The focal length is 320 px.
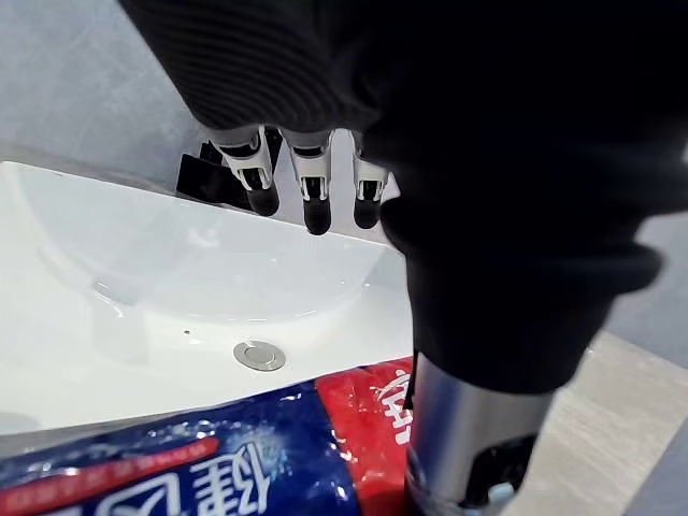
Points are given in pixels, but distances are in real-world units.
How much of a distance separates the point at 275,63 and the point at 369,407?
115 mm

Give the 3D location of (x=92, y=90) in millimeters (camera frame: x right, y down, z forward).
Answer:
(-268, -184, 330)

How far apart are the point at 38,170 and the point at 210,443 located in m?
0.29

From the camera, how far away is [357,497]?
90 millimetres

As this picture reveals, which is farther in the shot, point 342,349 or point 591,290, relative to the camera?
point 342,349

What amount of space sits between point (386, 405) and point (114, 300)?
0.996 ft

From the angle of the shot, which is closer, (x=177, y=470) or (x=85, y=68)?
(x=177, y=470)

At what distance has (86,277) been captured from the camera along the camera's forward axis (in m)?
0.29

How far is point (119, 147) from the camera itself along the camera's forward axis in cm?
36.2

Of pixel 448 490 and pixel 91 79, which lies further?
pixel 91 79

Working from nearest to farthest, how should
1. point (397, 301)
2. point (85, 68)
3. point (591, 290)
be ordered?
1. point (591, 290)
2. point (85, 68)
3. point (397, 301)

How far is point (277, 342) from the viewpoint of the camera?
37.6cm

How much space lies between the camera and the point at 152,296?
1.079 feet

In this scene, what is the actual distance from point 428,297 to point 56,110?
0.44 metres

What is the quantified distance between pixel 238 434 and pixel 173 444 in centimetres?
1.8

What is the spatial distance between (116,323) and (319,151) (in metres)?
0.28

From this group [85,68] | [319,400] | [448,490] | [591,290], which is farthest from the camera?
[85,68]

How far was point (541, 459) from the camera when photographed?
0.16 m

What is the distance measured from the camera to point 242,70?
55 millimetres

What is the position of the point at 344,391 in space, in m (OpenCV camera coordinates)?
(-0.003, 0.050, 0.130)

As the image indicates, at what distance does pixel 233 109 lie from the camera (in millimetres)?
66

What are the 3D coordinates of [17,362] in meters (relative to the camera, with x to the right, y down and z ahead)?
(-0.225, 0.063, 0.214)

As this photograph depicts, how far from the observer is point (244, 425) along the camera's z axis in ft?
0.35
